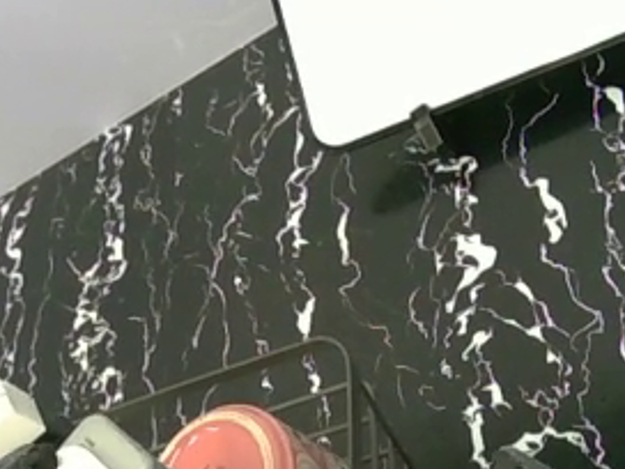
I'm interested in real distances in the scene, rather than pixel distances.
<question>The spot at (178, 180) and the spot at (88, 35): distance? No need to be exact. Say it as you would aloud.</question>
<answer>one hundred sixty-eight millimetres</answer>
<question>Which one is more in the foreground, the spot at (88, 35) or the spot at (302, 398)?</question>
<answer>the spot at (302, 398)</answer>
<question>What's the depth of the spot at (306, 417) in this frame? No need to be exact. Say it as you would aloud.</question>
<answer>five hundred seventy-three millimetres</answer>
<question>Looking at this photo, is the spot at (175, 352) or the spot at (127, 224) farther from where the picture was taken?</question>
<answer>the spot at (127, 224)</answer>
<question>Can you tell how far the spot at (178, 180) is from the camera? No need to be exact. Say it as you would aloud.</question>
<answer>eight hundred ten millimetres</answer>
